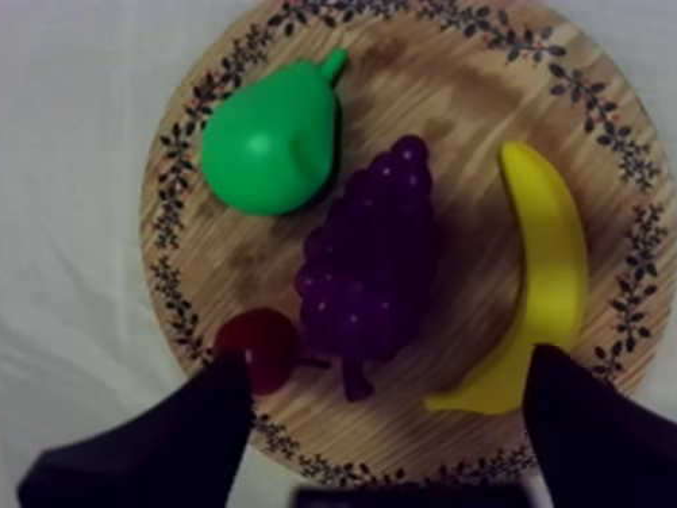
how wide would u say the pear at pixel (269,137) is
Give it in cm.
approximately 6.5 cm
